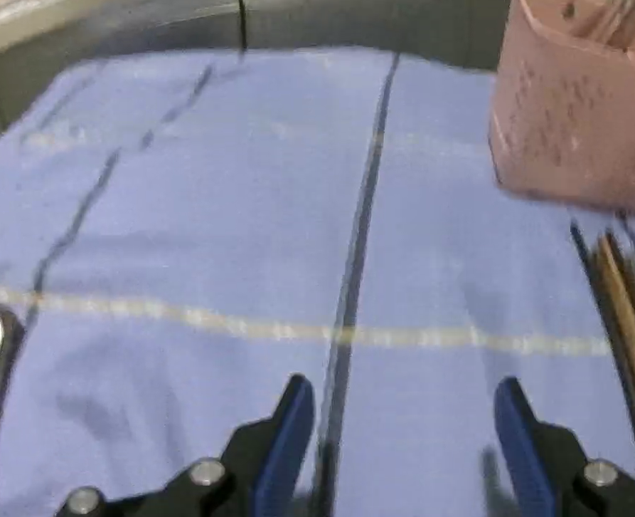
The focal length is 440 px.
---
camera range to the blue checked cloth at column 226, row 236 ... 22.0 cm
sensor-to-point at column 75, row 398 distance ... 16.1 cm
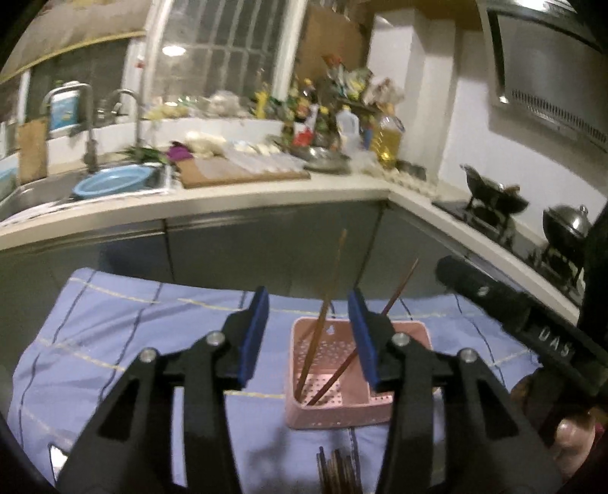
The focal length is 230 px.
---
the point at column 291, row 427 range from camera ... 21.7 cm
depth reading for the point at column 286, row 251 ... 71.2 cm
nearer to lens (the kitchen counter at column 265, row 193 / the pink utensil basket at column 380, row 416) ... the pink utensil basket
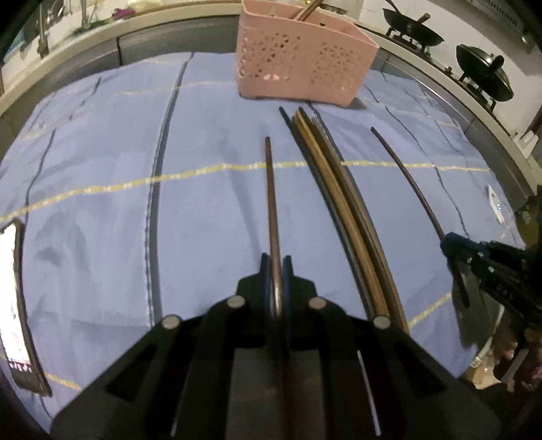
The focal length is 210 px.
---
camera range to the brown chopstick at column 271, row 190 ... 15.2 cm
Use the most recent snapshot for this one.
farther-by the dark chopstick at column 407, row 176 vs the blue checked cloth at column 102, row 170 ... 7.3 cm
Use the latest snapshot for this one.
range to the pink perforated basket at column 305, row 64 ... 18.6 cm
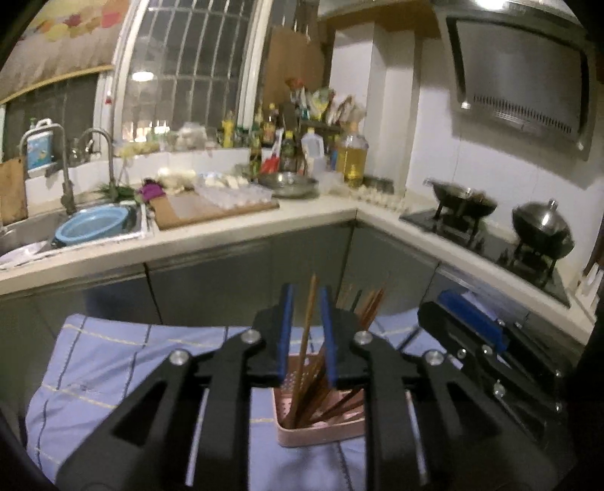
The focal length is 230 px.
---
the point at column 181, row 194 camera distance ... 73.4 cm
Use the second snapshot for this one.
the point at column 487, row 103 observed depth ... 77.0 cm
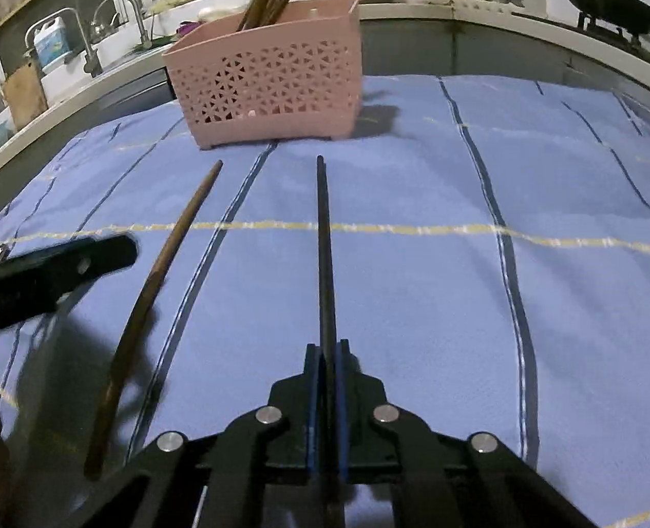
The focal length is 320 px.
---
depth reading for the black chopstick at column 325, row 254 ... 16.2 cm
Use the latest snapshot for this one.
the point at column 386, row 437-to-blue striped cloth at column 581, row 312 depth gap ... 4.3 cm
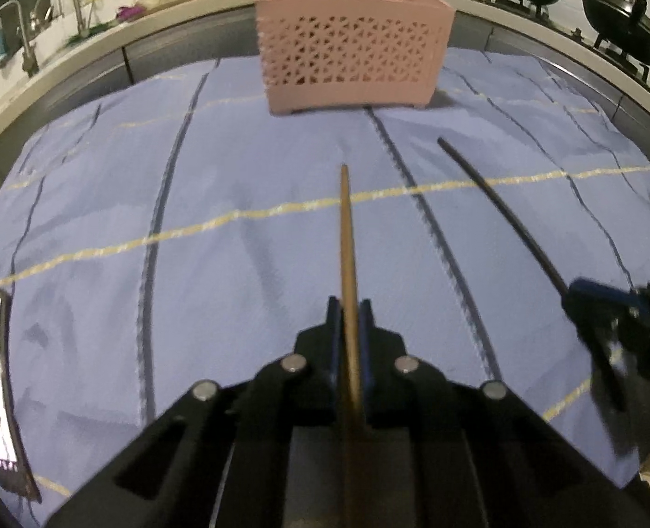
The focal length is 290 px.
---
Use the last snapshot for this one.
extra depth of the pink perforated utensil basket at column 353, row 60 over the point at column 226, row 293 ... 4.9 cm
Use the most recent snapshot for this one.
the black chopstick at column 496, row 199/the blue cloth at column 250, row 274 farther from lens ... the black chopstick
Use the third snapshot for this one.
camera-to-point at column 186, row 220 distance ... 12.8 cm
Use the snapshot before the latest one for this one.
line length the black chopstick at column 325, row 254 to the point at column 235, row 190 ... 9.7 cm
